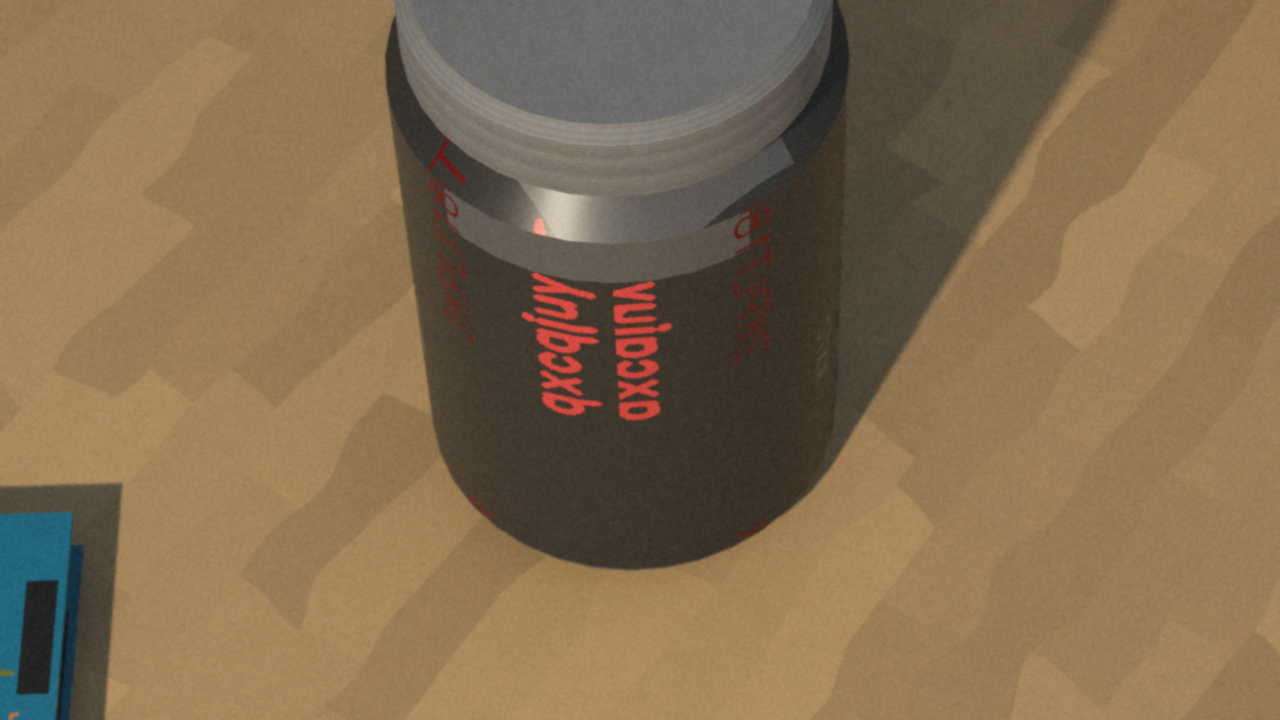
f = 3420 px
[INFO] the surface at (431, 203) ↔ the surface at (973, 551) distance (m): 0.12
[INFO] spatial distance the surface at (746, 591) to the surface at (583, 68) (m): 0.12
[INFO] depth at the surface at (1190, 294) (m): 0.56
[INFO] the surface at (583, 68) observed depth (m): 0.45
[INFO] true distance the surface at (61, 536) to the surface at (1190, 294) (m): 0.19
